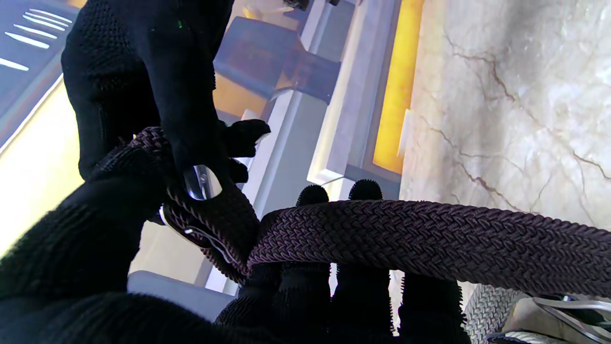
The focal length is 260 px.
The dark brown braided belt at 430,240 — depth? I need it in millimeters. Approximately 83mm
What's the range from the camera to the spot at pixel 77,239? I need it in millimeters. Approximately 60mm
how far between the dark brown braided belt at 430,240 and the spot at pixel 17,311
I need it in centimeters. Approximately 10.1cm
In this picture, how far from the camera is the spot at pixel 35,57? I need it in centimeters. Approximately 45.0cm
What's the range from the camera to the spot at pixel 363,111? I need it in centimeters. Approximately 54.8cm
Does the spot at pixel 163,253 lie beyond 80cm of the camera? No
